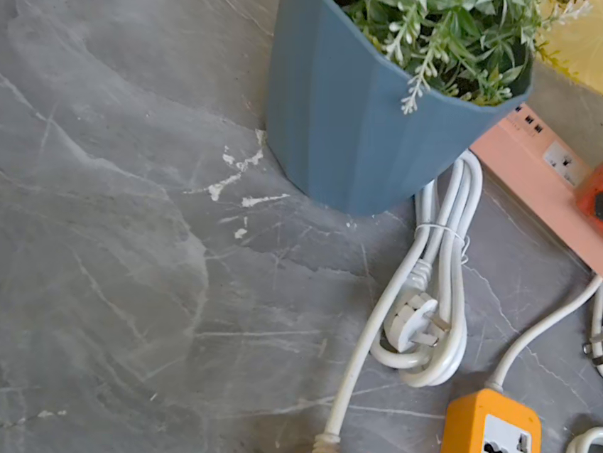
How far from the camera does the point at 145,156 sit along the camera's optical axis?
28.9cm

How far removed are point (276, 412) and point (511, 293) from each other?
0.194 m

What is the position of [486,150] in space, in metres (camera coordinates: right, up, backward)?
(0.126, 0.049, -0.308)

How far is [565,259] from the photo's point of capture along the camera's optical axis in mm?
366

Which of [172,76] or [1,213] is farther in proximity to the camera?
[172,76]

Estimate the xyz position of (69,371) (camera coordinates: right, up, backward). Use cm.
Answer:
(-9.3, -5.8, -22.9)

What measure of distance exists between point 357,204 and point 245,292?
8.2 centimetres

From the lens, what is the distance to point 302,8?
0.721 ft

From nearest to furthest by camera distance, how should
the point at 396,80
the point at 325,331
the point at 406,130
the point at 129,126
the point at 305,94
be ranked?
the point at 396,80 → the point at 406,130 → the point at 305,94 → the point at 325,331 → the point at 129,126

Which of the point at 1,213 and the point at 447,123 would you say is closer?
the point at 447,123

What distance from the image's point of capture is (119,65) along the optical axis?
1.023ft

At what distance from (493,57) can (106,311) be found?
0.705 feet

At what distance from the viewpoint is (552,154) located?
0.932ft

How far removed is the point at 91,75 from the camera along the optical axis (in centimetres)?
30.2

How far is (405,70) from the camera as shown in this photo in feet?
0.683

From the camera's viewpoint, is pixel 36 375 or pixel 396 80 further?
pixel 36 375

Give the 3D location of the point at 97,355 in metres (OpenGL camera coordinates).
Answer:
(-0.085, -0.054, -0.234)

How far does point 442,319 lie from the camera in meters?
0.252

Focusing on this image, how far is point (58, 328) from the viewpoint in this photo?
0.236m

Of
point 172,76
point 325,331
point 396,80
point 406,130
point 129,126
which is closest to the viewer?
point 396,80

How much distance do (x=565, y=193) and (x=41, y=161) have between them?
11.30 inches

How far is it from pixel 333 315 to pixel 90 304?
0.382 ft

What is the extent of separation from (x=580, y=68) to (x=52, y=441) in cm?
60.9
